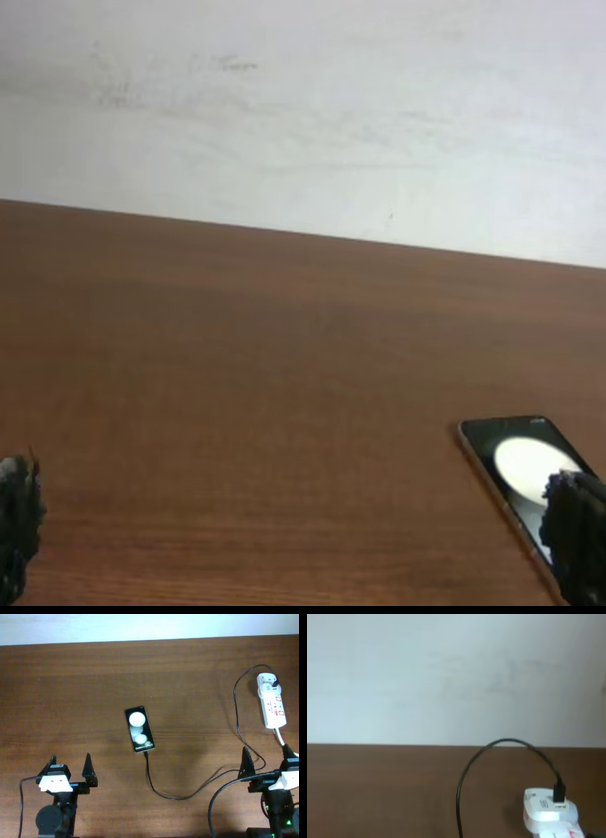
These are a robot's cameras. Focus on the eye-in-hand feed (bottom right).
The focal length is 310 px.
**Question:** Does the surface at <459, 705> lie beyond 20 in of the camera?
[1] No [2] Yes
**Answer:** 2

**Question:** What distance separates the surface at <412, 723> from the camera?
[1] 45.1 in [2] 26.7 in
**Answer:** 2

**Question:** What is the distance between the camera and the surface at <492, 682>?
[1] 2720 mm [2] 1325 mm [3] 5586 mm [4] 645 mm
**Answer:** 4

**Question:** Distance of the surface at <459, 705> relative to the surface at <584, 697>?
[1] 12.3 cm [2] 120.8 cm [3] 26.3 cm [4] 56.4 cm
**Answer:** 3

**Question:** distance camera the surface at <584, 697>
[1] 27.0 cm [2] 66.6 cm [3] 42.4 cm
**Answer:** 2

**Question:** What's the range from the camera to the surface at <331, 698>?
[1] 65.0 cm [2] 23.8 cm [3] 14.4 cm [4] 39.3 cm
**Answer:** 1

